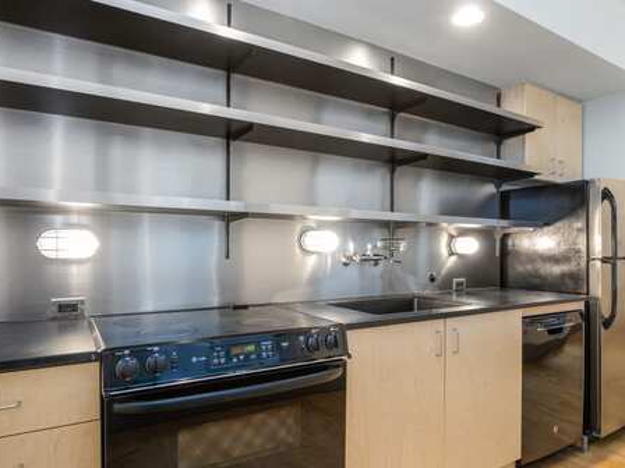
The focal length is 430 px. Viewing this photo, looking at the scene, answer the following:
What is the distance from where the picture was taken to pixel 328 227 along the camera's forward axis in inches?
95.2

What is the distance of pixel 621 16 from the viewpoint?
2.83 meters

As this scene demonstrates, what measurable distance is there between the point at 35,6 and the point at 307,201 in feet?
4.55

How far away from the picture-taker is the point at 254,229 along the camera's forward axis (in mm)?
2186

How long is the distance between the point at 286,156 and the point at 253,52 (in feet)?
1.85

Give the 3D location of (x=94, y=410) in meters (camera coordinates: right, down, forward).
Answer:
(-0.61, 0.50, 1.22)

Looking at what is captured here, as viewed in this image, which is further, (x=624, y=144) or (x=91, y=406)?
(x=624, y=144)

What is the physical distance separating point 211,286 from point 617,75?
2.99 meters

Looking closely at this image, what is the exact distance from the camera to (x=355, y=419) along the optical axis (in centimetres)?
167

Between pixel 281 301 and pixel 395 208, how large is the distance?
0.95m

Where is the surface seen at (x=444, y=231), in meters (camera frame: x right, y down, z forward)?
(0.87, -0.01, 2.85)

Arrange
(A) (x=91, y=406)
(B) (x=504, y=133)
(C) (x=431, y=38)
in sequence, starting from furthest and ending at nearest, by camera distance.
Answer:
1. (B) (x=504, y=133)
2. (C) (x=431, y=38)
3. (A) (x=91, y=406)

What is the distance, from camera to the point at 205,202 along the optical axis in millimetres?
1719

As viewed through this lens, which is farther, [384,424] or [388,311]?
[388,311]

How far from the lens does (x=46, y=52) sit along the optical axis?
5.84 ft

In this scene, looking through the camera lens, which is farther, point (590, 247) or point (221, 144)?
point (590, 247)

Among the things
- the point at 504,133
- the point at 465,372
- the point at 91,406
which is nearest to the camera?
the point at 91,406

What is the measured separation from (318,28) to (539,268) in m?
2.07

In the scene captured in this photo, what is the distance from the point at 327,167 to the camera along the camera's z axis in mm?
2439

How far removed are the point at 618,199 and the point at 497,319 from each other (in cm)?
131

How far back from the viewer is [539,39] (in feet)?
7.96

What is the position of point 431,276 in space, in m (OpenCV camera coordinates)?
(0.78, 0.28, 2.79)

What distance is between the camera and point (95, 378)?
1.23 meters
